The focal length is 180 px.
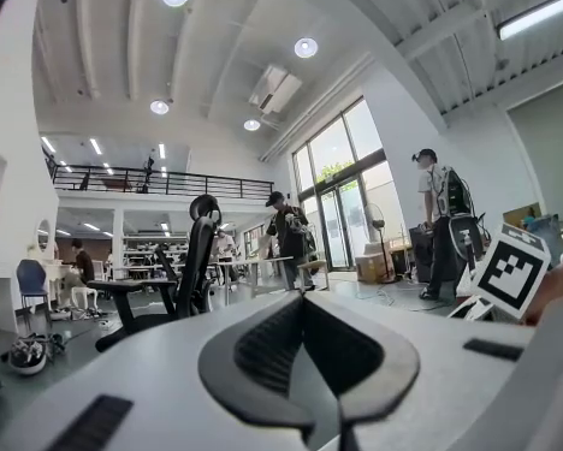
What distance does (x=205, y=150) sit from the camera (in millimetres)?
6376

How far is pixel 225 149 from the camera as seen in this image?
267.34 inches

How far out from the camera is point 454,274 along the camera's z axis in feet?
5.064

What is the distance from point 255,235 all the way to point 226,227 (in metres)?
1.422

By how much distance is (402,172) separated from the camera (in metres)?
3.171

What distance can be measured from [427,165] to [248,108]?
654.4 cm

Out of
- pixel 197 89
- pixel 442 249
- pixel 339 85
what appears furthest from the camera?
pixel 197 89

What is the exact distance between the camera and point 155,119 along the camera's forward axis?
5.359 metres

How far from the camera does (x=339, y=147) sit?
16.612ft

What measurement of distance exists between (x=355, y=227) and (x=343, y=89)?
407.5 cm

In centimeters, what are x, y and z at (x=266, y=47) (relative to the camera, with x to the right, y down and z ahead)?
(-57.0, -491.3, 367.6)

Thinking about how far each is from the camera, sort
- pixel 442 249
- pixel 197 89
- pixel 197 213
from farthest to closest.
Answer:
pixel 197 89 > pixel 442 249 > pixel 197 213

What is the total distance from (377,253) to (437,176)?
7.641ft

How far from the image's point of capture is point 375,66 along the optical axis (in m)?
3.207

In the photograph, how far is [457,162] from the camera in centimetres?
220.5

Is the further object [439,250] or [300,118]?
[300,118]

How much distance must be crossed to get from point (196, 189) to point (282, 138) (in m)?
3.614

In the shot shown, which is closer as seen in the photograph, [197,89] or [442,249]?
[442,249]

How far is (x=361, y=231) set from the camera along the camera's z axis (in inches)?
183.18

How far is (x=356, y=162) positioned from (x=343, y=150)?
710 millimetres

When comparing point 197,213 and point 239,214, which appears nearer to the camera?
point 197,213

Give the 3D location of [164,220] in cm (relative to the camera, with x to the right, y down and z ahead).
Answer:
(-449.9, -10.2, 644.4)

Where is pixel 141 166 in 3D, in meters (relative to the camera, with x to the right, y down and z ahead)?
(-5.206, -2.010, 5.659)
